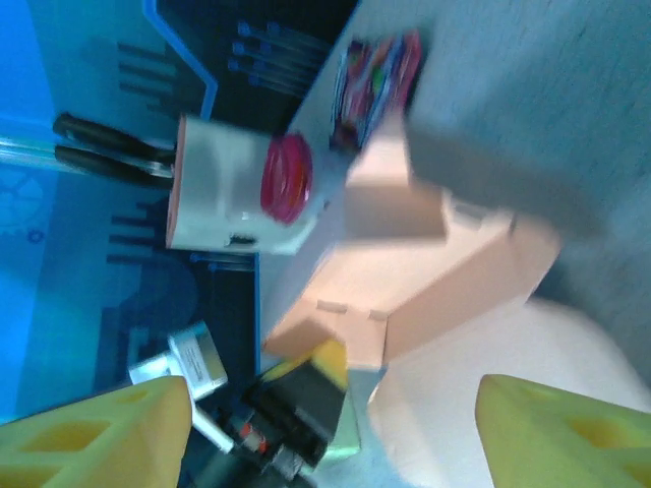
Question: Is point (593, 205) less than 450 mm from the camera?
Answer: yep

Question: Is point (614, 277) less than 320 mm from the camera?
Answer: yep

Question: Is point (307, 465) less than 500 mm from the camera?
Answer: yep

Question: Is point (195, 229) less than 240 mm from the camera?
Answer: nope

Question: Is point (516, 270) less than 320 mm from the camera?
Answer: yep

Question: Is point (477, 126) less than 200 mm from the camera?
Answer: nope

